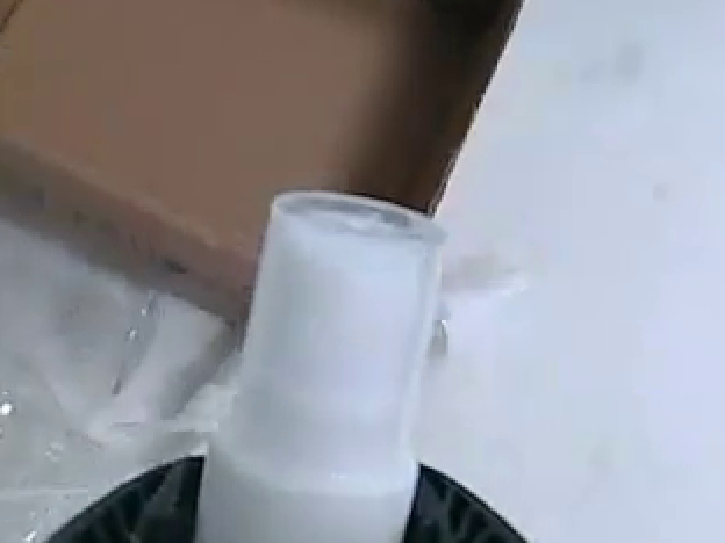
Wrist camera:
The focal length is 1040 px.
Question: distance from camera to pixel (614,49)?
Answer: 18 in

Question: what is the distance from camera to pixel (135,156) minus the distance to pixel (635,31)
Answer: -3 in

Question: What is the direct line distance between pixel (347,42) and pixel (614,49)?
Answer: 5 in

